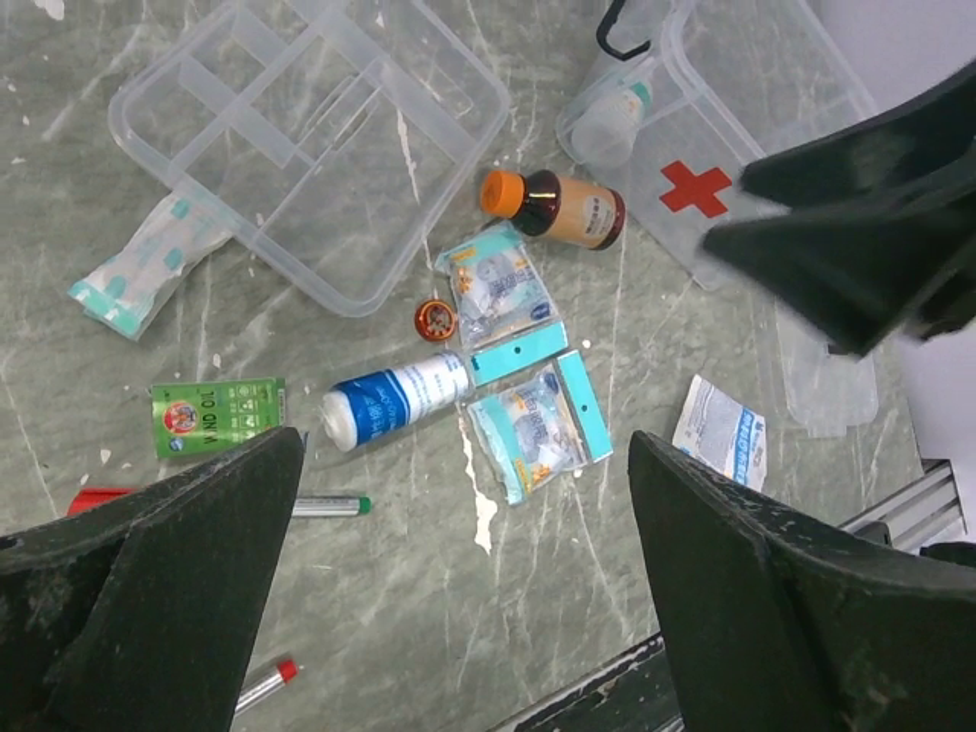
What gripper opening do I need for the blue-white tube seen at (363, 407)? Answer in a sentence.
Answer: Measured across, the blue-white tube seen at (363, 407) comes to 3.3 cm.
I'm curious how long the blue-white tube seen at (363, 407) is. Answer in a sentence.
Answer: The estimated length of the blue-white tube seen at (363, 407) is 8.6 cm.
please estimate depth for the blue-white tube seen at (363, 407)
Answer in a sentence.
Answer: The depth at the blue-white tube seen at (363, 407) is 31.3 cm.
